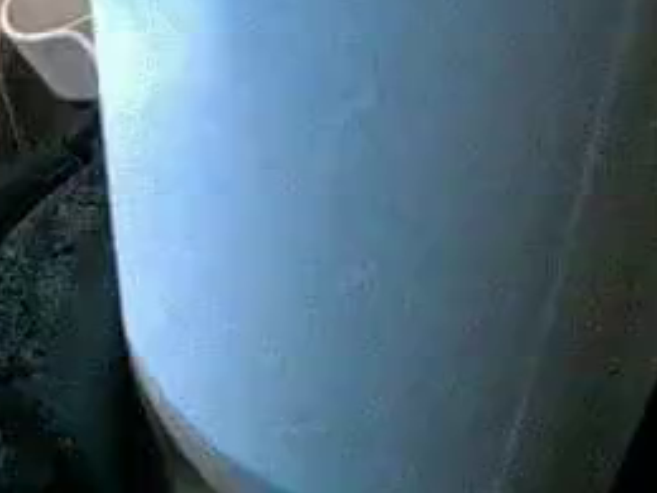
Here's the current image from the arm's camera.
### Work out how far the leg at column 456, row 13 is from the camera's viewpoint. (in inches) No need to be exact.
Estimated at 2 in.

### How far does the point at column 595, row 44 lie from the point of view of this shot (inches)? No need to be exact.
2 in, roughly.

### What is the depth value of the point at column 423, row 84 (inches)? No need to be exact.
That's 2 in.

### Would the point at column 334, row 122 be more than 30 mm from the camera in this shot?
yes

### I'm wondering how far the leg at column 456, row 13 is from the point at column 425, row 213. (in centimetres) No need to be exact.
That's roughly 1 cm.

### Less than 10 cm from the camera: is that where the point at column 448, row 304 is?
yes

